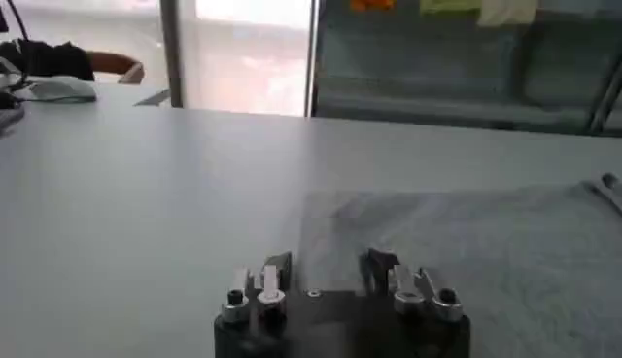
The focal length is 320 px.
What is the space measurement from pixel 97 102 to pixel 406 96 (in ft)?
3.250

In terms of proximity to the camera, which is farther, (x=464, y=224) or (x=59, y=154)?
(x=59, y=154)

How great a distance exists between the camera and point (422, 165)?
1.417ft

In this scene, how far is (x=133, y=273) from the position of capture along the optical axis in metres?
0.215

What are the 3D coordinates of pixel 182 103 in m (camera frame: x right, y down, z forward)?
(-0.699, -0.428, 1.722)

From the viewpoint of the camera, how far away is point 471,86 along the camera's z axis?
1480mm

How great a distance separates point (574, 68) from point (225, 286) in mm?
1454

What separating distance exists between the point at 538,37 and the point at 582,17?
0.236 metres

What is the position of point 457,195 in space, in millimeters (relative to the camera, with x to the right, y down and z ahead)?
(159, 13, 350)

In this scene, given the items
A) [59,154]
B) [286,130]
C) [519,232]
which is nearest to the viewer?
[519,232]

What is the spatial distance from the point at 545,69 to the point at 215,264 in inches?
60.38

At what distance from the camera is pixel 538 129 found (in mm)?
1302

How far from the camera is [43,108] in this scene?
535 mm

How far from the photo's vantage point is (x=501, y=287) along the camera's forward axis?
232 mm

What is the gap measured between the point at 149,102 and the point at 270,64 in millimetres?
1070

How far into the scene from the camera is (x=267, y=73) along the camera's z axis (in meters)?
1.637

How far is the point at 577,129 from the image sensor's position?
112.2 cm

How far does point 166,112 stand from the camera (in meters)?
0.565

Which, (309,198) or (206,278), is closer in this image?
(206,278)

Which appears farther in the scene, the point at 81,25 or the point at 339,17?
the point at 81,25

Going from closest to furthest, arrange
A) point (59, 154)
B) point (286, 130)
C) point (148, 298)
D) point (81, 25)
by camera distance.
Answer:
1. point (148, 298)
2. point (59, 154)
3. point (286, 130)
4. point (81, 25)

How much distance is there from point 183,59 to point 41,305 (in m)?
1.680

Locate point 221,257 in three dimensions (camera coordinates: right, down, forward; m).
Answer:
(-0.067, 0.055, 0.237)
